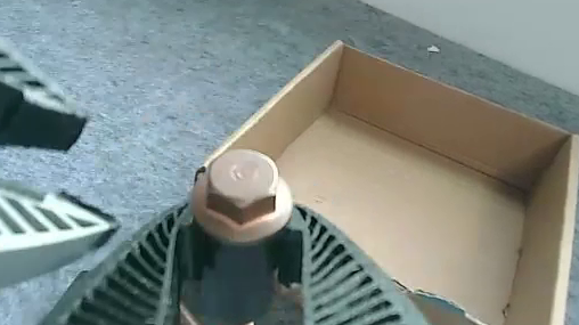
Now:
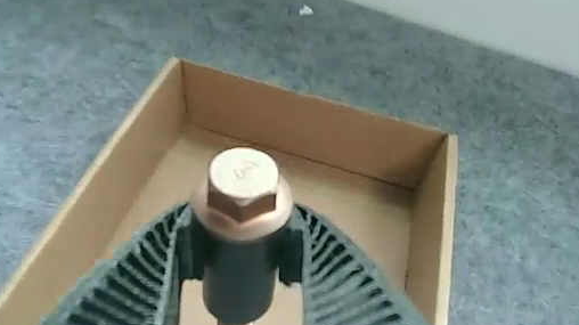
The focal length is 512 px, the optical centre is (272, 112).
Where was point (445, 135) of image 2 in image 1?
[568, 135]
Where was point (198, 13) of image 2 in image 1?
[341, 34]
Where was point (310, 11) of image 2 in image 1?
[437, 50]
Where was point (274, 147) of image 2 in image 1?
[403, 136]
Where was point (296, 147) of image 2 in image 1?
[425, 137]
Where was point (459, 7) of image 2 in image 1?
[577, 63]
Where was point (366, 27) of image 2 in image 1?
[486, 70]
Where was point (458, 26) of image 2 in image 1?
[573, 82]
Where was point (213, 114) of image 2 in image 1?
[357, 98]
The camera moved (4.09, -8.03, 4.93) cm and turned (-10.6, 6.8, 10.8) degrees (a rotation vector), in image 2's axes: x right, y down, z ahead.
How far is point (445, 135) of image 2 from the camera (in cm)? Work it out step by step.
In image 1: (568, 135)
Lens distortion: small
Corrected for the turn = (568, 135) rotated by (10.6, -6.8, -10.8) degrees = (487, -7)
Disparity in y = -7 - 135 = -142 px
Pixels from centre = -7 - 112 = -119 px
Depth = (focal length * move down - pixels from centre * move ahead) / disparity = (512 * (-8.03) - (-119) * 4.93) / (-142) = (-4111.36 - (-586.67)) / (-142) = -3524.69 / (-142) = 24.8 cm
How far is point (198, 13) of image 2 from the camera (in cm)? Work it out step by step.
In image 1: (341, 34)
Lens distortion: small
Corrected for the turn = (341, 34) rotated by (10.6, -6.8, -10.8) degrees = (256, -72)
Disparity in y = -72 - 13 = -85 px
Pixels from centre = -72 - 112 = -184 px
Depth = (focal length * move down - pixels from centre * move ahead) / disparity = (512 * (-8.03) - (-184) * 4.93) / (-85) = (-4111.36 - (-907.12)) / (-85) = -3204.24 / (-85) = 37.7 cm
